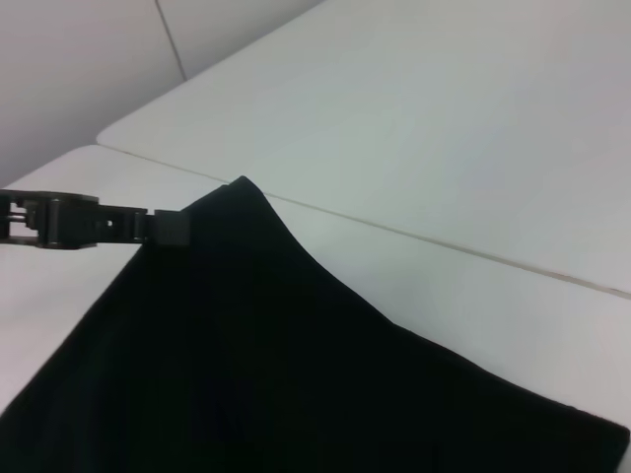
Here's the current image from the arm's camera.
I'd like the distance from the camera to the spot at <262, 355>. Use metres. 0.341 metres
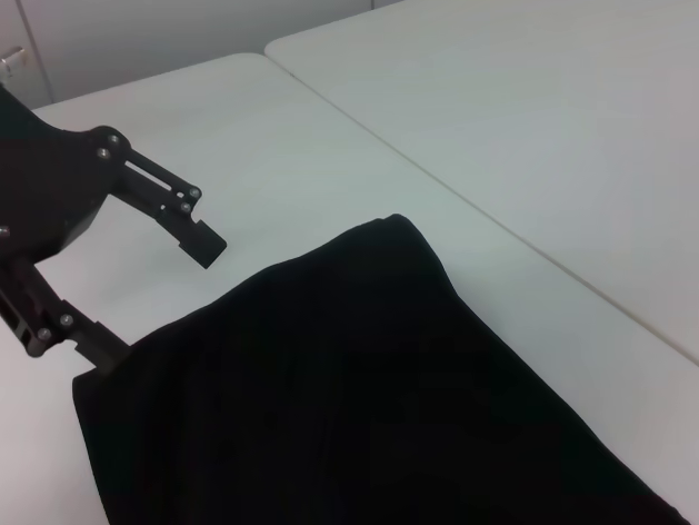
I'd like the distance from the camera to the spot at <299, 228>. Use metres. 0.486 metres
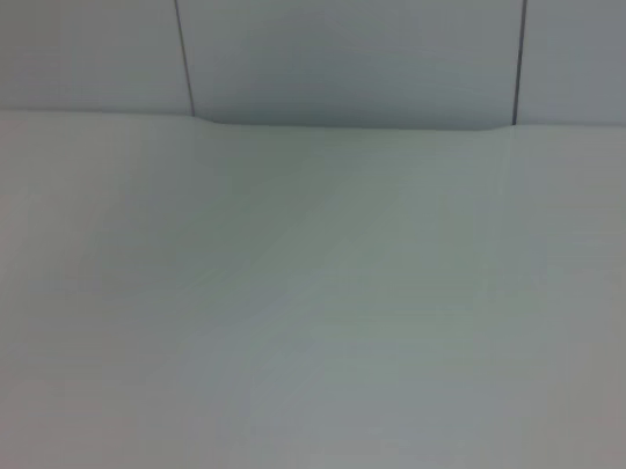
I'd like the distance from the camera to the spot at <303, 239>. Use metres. 0.598 metres
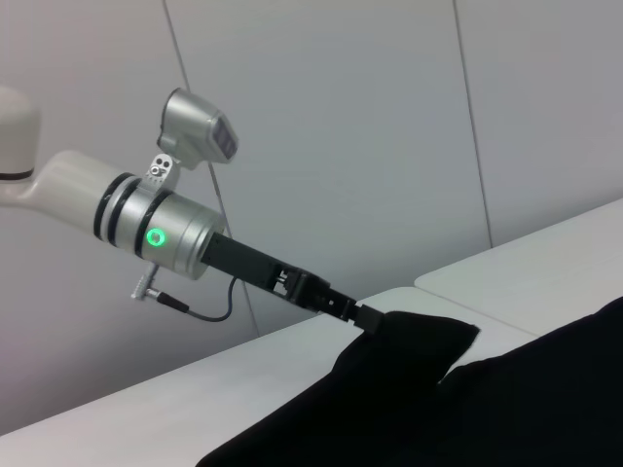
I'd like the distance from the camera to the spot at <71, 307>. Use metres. 0.763 metres
